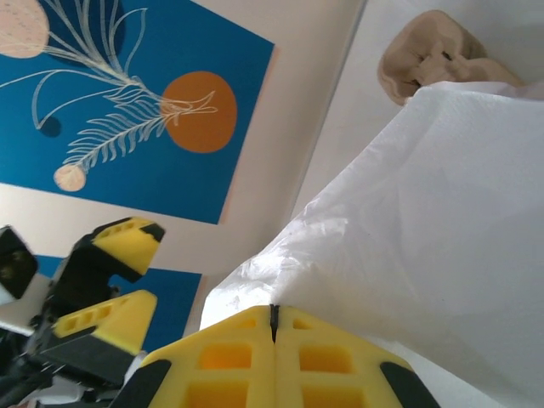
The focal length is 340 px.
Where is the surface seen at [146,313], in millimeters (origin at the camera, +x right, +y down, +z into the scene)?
(-85, 75, 228)

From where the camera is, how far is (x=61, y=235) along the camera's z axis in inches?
24.38

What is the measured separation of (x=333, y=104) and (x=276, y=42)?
181mm

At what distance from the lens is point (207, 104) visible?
0.678m

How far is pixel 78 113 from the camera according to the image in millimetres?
581

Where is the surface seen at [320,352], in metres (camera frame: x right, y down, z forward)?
(0.011, 0.032, 0.072)

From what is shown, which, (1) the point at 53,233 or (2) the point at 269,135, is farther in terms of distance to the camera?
(2) the point at 269,135

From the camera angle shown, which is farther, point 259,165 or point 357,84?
point 259,165

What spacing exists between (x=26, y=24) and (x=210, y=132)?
0.338 metres

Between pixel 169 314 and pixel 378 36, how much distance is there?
0.737 metres

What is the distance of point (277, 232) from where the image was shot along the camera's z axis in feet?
2.776

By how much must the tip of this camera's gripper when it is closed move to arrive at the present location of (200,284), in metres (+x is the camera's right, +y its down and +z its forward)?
(-0.167, 0.155, 0.692)

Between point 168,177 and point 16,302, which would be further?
point 168,177

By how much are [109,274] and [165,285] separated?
44.9 cm

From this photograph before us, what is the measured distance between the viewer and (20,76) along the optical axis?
1.746ft

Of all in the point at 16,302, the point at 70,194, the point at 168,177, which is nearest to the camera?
the point at 16,302

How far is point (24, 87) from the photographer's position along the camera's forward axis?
21.17 inches

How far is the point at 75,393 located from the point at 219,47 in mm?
636

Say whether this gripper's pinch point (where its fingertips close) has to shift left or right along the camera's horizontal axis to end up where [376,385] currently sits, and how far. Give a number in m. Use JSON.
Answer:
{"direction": "right", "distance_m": 0.017}

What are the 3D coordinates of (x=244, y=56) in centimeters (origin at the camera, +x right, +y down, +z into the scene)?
(-5.3, -30.4, 68.5)

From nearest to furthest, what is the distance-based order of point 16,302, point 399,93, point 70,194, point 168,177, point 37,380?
point 16,302
point 37,380
point 399,93
point 70,194
point 168,177

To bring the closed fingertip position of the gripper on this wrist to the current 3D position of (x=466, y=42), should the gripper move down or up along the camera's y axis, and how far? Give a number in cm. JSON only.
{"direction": "up", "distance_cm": 21.4}

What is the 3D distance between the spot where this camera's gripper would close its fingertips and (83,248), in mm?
266

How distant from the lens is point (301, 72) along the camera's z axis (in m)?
0.754

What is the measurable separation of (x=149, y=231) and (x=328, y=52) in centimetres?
65.0

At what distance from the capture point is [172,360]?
6.3cm

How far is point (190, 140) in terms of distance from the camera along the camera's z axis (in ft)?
2.236
